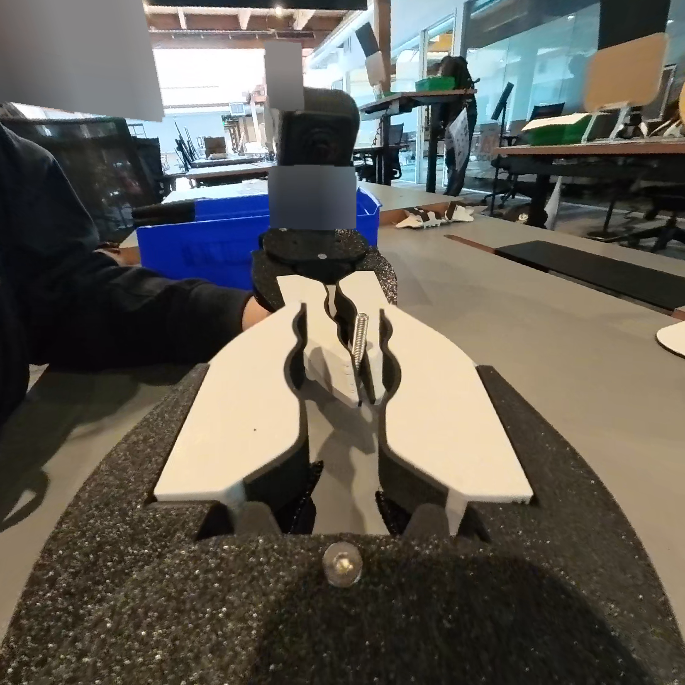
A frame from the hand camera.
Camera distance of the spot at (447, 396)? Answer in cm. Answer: 8
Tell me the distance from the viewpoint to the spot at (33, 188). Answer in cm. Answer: 28
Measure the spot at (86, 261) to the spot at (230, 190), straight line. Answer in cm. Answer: 122
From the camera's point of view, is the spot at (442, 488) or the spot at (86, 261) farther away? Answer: spot at (86, 261)
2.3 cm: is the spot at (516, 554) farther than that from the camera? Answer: Yes
